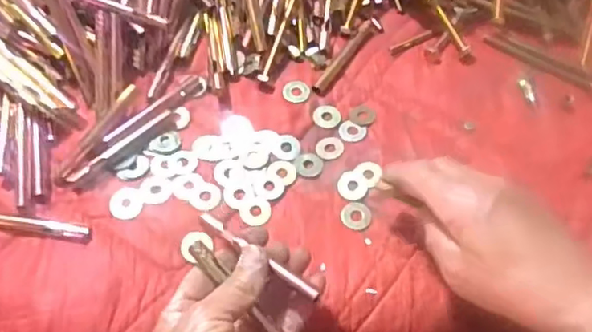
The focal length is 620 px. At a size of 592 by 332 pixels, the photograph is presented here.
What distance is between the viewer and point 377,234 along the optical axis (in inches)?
17.28

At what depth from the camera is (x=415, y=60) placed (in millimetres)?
527

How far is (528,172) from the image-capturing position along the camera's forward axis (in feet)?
1.55

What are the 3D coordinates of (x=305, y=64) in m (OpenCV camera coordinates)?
(0.008, -0.085, 0.516)

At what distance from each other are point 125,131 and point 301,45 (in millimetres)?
161

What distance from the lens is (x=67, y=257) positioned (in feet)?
1.39

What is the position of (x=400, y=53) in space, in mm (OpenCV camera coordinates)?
(91, -99, 532)

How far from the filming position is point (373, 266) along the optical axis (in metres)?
0.42

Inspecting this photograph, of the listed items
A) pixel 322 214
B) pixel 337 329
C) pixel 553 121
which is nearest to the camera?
pixel 337 329

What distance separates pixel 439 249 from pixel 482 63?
0.23m

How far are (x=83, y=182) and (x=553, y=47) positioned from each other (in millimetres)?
411

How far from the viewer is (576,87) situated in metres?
0.51

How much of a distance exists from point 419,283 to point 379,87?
6.86 inches

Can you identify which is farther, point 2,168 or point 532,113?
point 532,113

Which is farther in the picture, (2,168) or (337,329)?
(2,168)

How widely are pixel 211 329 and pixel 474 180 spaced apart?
0.555 feet

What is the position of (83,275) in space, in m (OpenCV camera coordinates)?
(-0.140, 0.072, 0.418)

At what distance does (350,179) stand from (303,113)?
0.07m

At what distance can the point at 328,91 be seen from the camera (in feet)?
1.67

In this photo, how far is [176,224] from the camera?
1.449 ft

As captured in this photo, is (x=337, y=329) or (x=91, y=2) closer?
(x=337, y=329)

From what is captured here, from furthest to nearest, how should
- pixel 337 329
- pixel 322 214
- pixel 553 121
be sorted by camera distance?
1. pixel 553 121
2. pixel 322 214
3. pixel 337 329

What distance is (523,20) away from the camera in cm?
55.5
